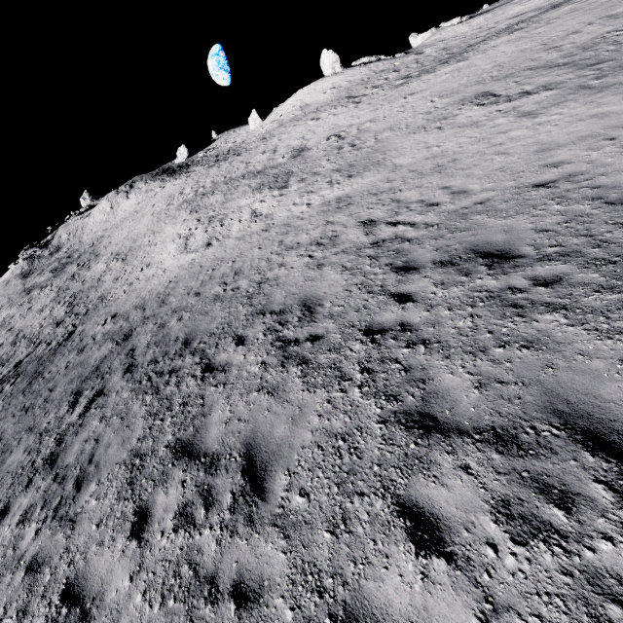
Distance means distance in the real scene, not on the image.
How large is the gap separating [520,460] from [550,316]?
226cm

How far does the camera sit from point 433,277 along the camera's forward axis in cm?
640

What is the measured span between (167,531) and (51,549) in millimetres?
2421

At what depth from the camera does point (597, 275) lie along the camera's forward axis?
4.59 meters

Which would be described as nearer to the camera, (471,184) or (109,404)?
(109,404)

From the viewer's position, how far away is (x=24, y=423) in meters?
9.53

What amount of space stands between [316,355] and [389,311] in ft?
5.48

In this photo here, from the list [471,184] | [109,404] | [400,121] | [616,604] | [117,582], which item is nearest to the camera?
[616,604]

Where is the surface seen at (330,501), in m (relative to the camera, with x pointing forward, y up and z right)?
(3.66, -2.23, 0.22)

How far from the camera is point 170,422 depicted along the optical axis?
6.36 metres

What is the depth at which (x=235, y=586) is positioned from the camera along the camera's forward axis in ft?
11.1

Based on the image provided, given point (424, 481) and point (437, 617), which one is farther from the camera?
point (424, 481)

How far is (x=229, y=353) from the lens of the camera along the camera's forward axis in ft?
25.0

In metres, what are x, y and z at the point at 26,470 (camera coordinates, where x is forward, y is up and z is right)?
(7.29, -3.72, -6.66)

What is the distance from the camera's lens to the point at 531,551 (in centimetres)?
259

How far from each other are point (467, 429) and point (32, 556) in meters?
6.99

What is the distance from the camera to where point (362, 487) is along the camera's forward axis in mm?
3631

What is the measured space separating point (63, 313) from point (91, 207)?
41.0m

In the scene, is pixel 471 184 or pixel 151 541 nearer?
pixel 151 541

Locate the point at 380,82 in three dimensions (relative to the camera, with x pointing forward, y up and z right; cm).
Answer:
(3162, 2327, 697)

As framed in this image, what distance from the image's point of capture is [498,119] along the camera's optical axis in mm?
12219

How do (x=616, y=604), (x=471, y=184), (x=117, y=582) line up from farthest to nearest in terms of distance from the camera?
(x=471, y=184) > (x=117, y=582) > (x=616, y=604)

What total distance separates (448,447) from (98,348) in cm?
1358
